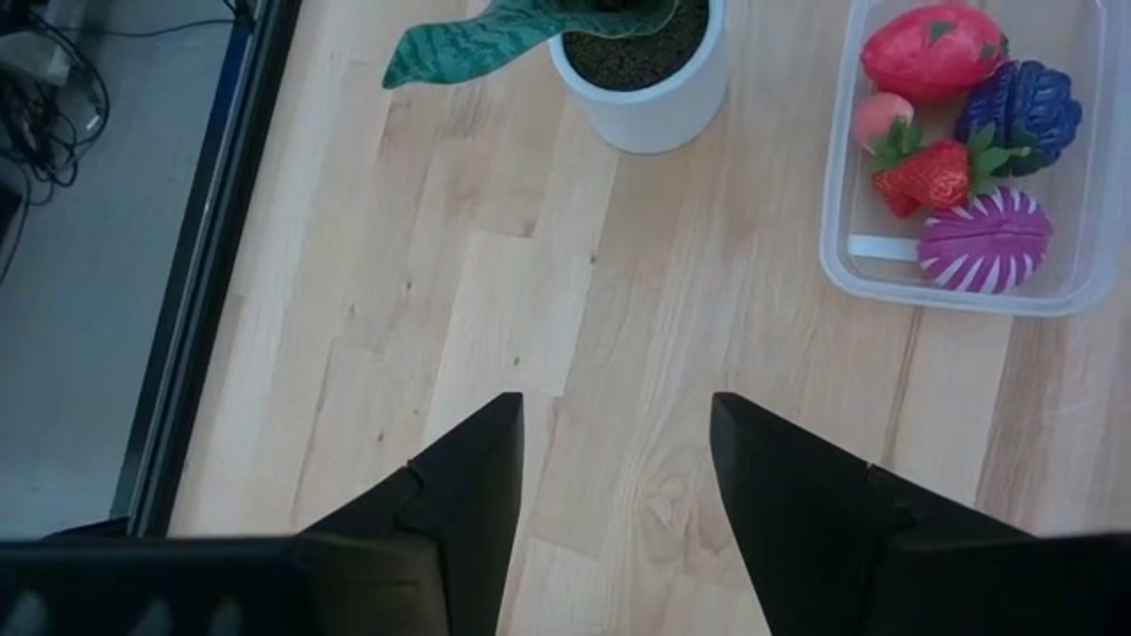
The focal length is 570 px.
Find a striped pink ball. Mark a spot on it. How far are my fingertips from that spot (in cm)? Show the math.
Where the fingertips would meet: at (623, 423), depth ~ 11.0 cm
Striped pink ball: at (983, 246), depth ~ 27.5 cm
Forward = object depth - fingertip depth = 27.5 - 11.0 = 16.5 cm
Right of the fingertips ~ 19.0 cm
Down from the fingertips ~ -5.6 cm
Straight-line distance = sqrt(forward**2 + right**2 + down**2) = sqrt(16.5**2 + 19.0**2 + (-5.6)**2) = 25.8 cm
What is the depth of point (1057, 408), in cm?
29.4
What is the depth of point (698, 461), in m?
0.345
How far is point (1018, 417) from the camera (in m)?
0.299
